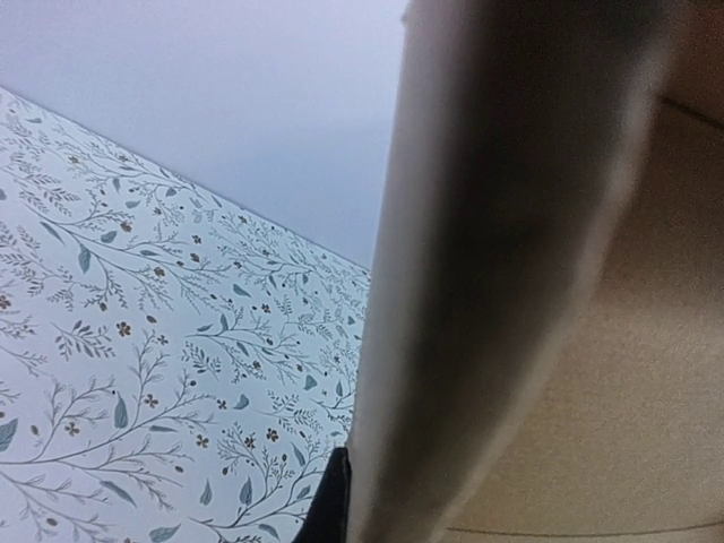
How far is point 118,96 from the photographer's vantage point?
1.470ft

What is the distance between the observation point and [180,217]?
521 millimetres

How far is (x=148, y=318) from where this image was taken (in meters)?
0.371

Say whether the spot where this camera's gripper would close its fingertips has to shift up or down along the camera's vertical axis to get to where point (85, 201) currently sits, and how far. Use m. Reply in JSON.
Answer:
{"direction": "up", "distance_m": 0.130}

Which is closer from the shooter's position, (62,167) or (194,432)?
(194,432)

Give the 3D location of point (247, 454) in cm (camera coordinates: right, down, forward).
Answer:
(-11.5, 19.4, 35.4)

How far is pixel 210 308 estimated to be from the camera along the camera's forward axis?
1.507 ft

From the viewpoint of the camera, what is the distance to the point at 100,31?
368mm

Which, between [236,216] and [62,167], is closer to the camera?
[62,167]

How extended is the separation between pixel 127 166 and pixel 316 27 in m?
0.345

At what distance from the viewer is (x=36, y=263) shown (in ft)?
0.944

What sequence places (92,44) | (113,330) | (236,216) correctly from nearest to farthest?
(113,330)
(92,44)
(236,216)

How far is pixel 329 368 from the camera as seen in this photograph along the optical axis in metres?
0.572

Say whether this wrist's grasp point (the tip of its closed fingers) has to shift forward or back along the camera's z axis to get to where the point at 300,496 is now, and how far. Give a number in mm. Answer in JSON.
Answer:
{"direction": "back", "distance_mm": 24}

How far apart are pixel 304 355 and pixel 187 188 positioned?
329mm

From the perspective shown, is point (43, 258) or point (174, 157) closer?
point (43, 258)

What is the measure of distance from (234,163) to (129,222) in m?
0.234

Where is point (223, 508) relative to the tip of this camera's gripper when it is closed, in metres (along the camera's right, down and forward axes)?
(-0.123, 0.168, 0.196)

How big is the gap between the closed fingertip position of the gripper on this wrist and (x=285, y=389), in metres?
0.401

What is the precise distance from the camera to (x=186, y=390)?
1.149 ft

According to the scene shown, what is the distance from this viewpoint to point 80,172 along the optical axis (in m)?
0.402

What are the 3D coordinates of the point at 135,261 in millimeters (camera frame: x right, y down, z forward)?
(-262, -5, 401)

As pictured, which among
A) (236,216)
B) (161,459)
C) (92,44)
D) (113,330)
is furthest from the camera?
(236,216)

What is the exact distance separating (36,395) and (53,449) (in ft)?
0.152

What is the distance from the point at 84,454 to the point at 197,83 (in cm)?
49.2

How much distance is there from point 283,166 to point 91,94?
1.151ft

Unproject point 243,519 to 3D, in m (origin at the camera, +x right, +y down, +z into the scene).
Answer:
(-0.107, 0.236, 0.295)
